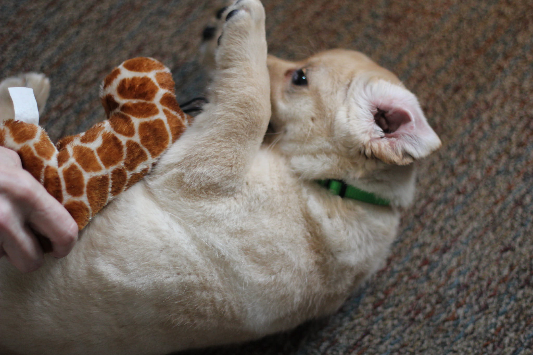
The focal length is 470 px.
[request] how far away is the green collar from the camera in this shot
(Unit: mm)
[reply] 377 millimetres.
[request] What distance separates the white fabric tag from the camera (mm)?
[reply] 336 millimetres.
